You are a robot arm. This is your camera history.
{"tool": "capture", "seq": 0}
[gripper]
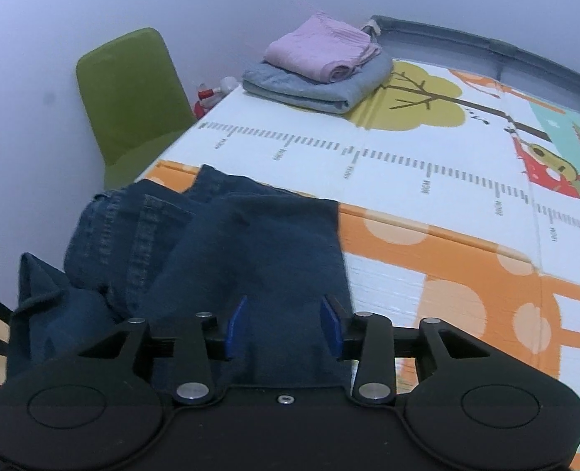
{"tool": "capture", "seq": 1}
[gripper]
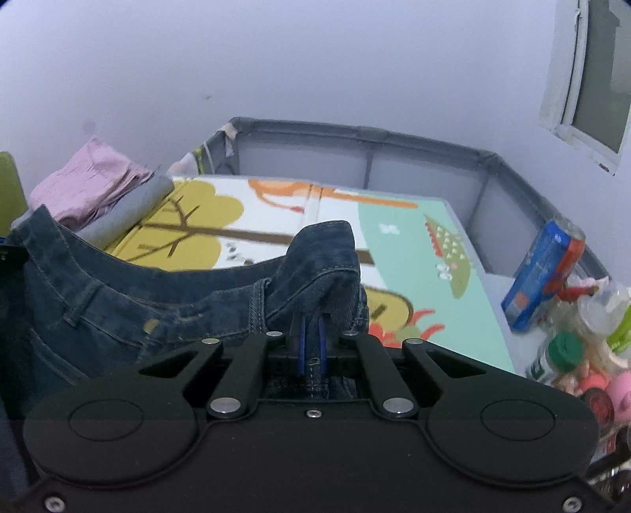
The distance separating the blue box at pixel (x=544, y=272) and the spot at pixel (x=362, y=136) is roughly 1246 mm.
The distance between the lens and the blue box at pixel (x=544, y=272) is 282 mm.
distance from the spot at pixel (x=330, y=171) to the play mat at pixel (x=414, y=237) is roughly 1118 mm
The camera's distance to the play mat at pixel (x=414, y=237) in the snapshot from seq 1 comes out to 478 mm.
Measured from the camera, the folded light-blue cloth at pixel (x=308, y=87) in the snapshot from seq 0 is 518 mm away.
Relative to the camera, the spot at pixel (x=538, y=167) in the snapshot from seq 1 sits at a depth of 1009 mm.
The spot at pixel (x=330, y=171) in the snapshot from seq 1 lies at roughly 1514 mm from the camera.
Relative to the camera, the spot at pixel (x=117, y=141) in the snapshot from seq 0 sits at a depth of 999 mm.
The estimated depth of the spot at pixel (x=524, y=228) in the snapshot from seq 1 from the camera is 1094 mm.
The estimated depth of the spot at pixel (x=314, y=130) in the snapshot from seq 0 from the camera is 494 mm.
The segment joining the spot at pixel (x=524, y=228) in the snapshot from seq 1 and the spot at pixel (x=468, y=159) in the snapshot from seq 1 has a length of 469 mm.
